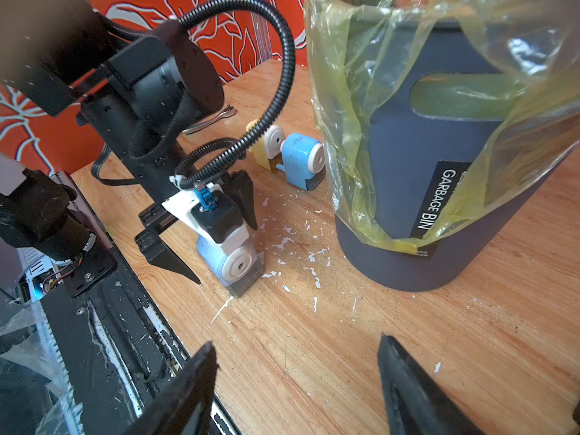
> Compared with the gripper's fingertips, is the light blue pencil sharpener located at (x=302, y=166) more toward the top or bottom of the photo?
top
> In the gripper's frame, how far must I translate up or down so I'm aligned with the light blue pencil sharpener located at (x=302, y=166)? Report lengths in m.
down 0.04m
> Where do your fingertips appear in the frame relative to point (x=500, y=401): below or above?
above
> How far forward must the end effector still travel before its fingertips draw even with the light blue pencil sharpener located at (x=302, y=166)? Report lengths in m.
0.35m
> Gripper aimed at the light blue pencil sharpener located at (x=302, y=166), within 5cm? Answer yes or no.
yes
